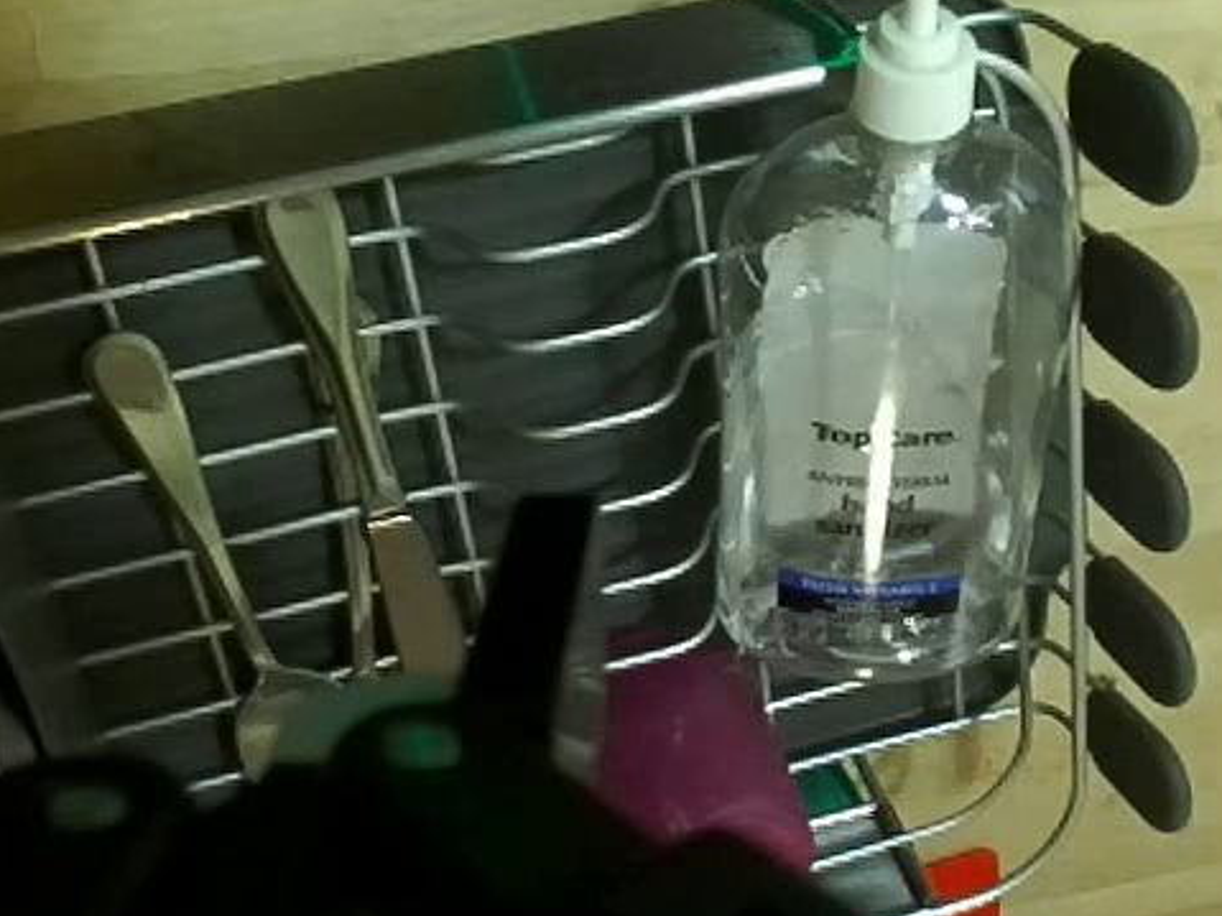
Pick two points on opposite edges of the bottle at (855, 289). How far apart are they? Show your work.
True size ≈ 9.6 cm
Opposite edges: (720, 289), (1072, 289)
Size in the image = 1072 - 720 = 352 px
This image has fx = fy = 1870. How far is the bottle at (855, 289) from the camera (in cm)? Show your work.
Depth = focal length * true size / size in the image = 1870 * 9.6 / 352 = 51.0 cm
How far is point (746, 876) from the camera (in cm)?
9.5
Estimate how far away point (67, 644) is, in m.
0.573
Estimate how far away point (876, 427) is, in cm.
51.4
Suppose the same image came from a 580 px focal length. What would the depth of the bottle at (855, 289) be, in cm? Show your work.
Depth = focal length * true size / size in the image = 580 * 9.6 / 352 = 15.8 cm
